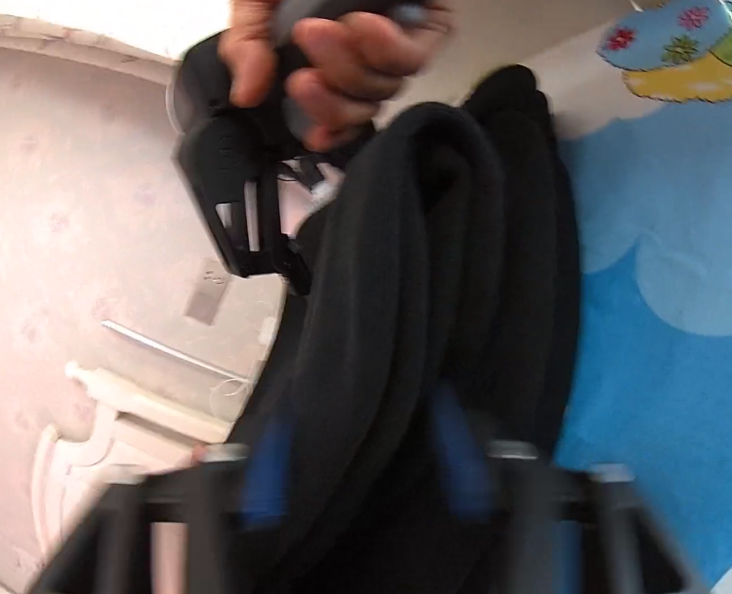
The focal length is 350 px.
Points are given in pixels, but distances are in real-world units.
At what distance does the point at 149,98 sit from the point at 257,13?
1.071 metres

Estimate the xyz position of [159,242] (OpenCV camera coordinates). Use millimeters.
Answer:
(-602, -161, 884)

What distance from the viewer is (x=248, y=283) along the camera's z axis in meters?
0.983

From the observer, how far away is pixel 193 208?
90.3 centimetres

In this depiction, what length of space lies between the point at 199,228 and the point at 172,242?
0.092 meters

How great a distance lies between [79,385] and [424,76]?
121.6 cm

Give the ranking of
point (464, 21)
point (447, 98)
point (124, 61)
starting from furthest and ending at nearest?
point (124, 61) > point (447, 98) > point (464, 21)

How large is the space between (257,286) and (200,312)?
188mm

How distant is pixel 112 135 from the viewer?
784 mm

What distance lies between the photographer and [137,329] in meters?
0.882

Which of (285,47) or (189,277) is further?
(189,277)

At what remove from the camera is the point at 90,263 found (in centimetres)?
81.1

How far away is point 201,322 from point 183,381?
0.640 feet

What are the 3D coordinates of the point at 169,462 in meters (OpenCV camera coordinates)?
(-0.622, 0.520, 0.884)

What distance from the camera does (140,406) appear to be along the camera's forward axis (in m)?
0.836

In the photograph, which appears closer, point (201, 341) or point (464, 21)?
point (464, 21)

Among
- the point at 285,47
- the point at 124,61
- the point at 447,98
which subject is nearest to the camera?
the point at 285,47

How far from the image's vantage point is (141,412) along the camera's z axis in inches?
32.95

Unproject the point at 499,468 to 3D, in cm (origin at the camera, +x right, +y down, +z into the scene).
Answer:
(2.9, 3.7, 6.5)

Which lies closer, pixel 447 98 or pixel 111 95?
pixel 447 98

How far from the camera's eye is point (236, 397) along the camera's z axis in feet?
3.229

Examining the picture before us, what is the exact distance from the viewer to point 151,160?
84.1cm

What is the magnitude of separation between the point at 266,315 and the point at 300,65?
0.944 metres
